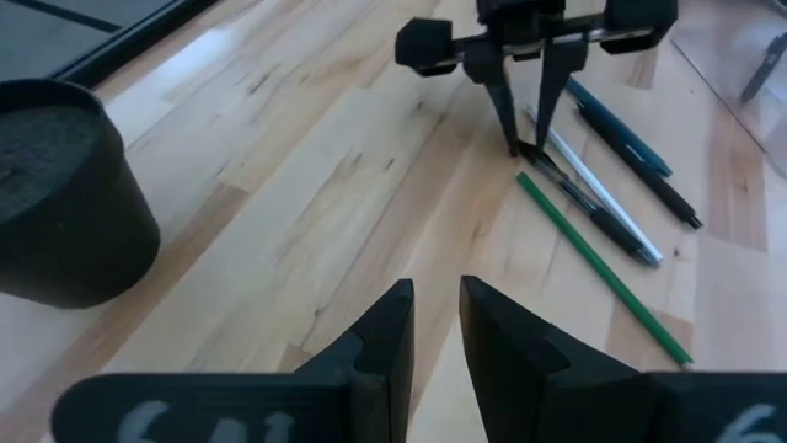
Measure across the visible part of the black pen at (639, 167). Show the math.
Real size ≈ 14.1 cm
Edges: (578, 106), (699, 227)
Size in pixels = √((699 - 578)² + (227 - 106)²) = 171 px
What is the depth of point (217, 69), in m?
0.400
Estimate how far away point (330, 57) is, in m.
0.410
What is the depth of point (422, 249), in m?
0.278
